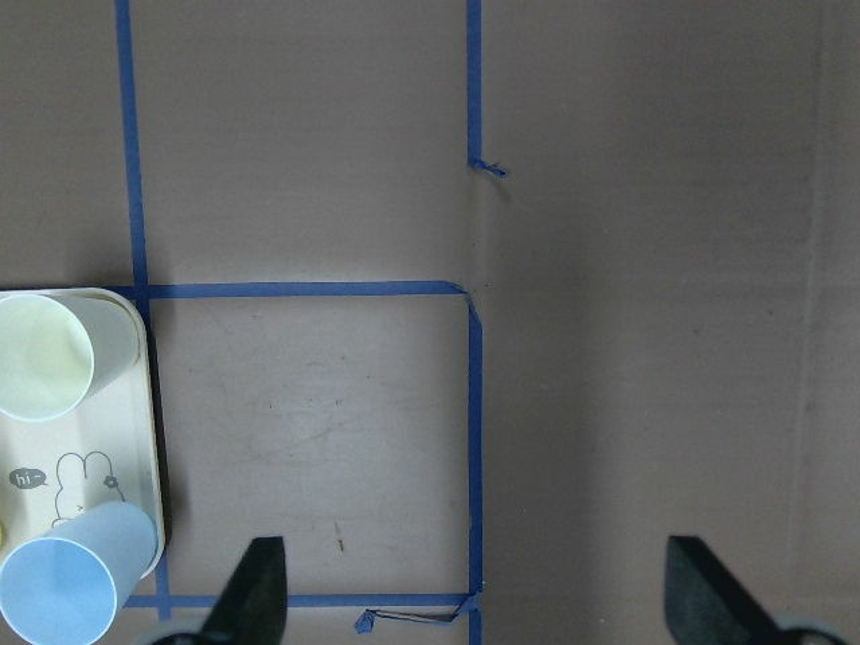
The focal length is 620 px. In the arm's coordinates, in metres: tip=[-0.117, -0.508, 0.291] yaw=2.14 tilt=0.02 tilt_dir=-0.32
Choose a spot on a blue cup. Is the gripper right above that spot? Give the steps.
Blue cup: pixel (75, 586)
Spot straight below the gripper: (455, 357)
Offset right in the picture ≈ -0.271 m
Offset up in the picture ≈ -0.156 m
Picture right, in the arm's axes = (cos(yaw), sin(yaw)) = (cos(2.14), sin(2.14)) = (-0.539, 0.842)
Picture up, in the arm's axes = (-sin(yaw), cos(yaw)) = (-0.842, -0.539)
Move = offset right × picture right + offset up × picture up = -0.271 × (-0.539, 0.842) + (-0.156) × (-0.842, -0.539) = (0.277, -0.144) m
New position = tip + move = (-0.117, -0.508) + (0.277, -0.144) = (0.160, -0.652) m
Length of the move = √(0.277² + (-0.144)²) = 0.312 m
Lined up (within 0.02 m)? 0.312 ≥ 0.02, so no
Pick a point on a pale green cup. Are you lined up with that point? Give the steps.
Pale green cup: pixel (47, 358)
Spot straight below the gripper: (455, 357)
Offset right in the picture ≈ -0.300 m
Offset up in the picture ≈ 0.003 m
Picture right, in the arm's axes = (cos(yaw), sin(yaw)) = (cos(2.14), sin(2.14)) = (-0.539, 0.842)
Picture up, in the arm's axes = (-sin(yaw), cos(yaw)) = (-0.842, -0.539)
Move = offset right × picture right + offset up × picture up = -0.300 × (-0.539, 0.842) + 0.003 × (-0.842, -0.539) = (0.159, -0.254) m
New position = tip + move = (-0.117, -0.508) + (0.159, -0.254) = (0.042, -0.762) m
Length of the move = √(0.159² + (-0.254)²) = 0.300 m
Lined up (within 0.02 m)? 0.300 ≥ 0.02, so no
